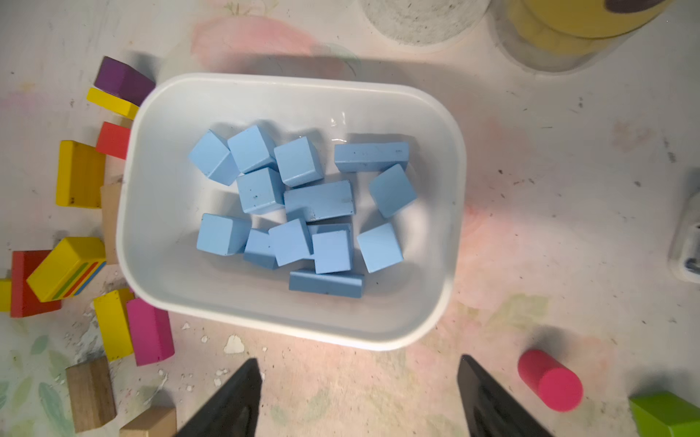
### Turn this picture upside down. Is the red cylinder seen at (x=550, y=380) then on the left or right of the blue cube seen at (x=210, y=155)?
Left.

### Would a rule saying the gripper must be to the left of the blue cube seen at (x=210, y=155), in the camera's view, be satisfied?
No.

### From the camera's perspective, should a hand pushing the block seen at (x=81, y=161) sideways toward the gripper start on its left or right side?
Left.

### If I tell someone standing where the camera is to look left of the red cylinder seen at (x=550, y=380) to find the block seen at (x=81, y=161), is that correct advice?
Yes.

